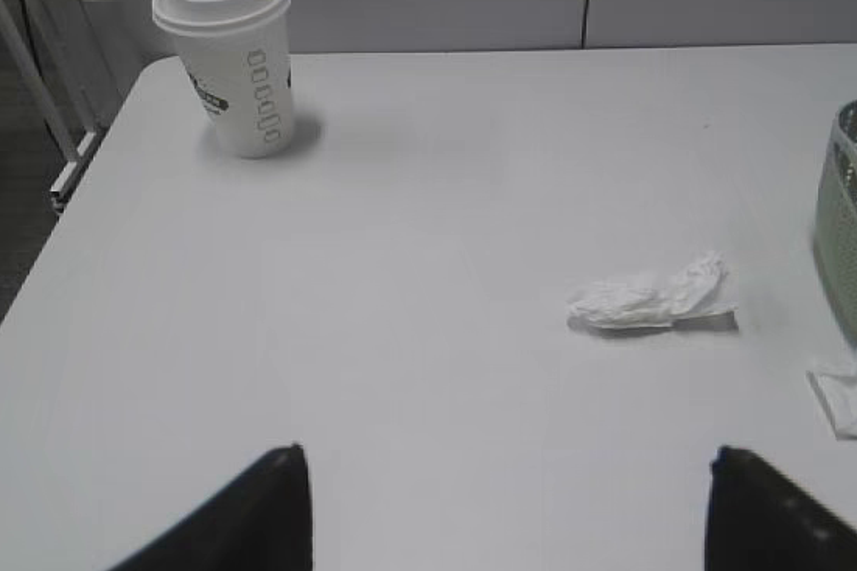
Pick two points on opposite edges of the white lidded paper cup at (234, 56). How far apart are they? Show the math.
Actual size ≈ 7.6 cm
Endpoints: (190, 81), (286, 28)
Size in pixels = √((286 − 190)² + (81 − 28)²) = 110 px
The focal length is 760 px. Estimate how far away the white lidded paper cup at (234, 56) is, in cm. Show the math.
Distance = focal length × actual size / size in pixels = 760 × 7.6 / 110 = 52.5 cm
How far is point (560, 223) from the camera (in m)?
0.530
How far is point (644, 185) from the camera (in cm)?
56.1
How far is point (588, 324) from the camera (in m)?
0.454
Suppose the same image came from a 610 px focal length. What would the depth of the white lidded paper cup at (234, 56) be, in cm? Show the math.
Distance = focal length × actual size / size in pixels = 610 × 7.6 / 110 = 42.1 cm
